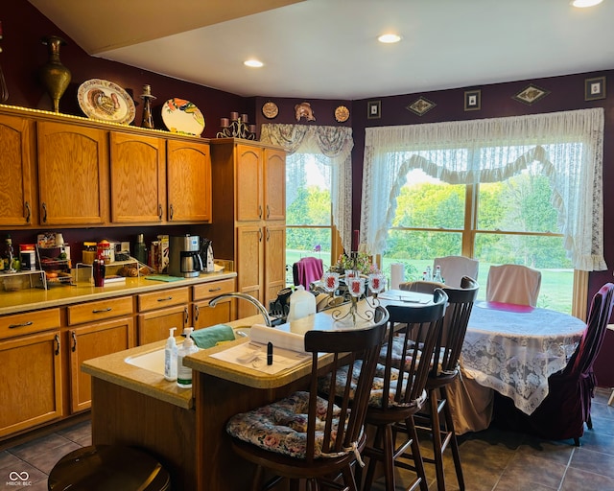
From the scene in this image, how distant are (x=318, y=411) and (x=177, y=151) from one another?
9.62 feet

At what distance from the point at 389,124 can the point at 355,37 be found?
5.97 feet

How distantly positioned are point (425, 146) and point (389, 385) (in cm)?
339

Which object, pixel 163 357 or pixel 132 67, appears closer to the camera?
pixel 163 357

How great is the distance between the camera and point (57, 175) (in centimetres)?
328

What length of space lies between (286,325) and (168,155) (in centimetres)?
251

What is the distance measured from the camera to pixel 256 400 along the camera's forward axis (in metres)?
1.95

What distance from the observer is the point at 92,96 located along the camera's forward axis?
3666 millimetres

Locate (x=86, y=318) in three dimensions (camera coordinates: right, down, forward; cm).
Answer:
(-145, 48, 320)

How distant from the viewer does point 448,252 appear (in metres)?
4.88

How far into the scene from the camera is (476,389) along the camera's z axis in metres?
3.12

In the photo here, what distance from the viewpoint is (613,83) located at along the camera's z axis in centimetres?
397

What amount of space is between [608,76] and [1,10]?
14.9 ft

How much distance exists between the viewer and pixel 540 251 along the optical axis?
441cm

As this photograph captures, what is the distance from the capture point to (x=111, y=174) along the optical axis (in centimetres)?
362

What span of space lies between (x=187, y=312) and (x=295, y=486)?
7.95 feet

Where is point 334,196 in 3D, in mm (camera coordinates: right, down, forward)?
(297, -536, 5277)

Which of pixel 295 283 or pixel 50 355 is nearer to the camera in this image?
pixel 50 355

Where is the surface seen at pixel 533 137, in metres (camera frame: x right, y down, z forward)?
(2.00, -0.95, 4.29)

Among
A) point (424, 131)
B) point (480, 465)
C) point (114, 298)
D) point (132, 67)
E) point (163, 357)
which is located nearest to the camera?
point (163, 357)

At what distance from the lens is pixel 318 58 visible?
376 centimetres

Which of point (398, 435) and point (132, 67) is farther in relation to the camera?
point (132, 67)

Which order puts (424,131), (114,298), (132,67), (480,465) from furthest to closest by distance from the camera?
(424,131) → (132,67) → (114,298) → (480,465)
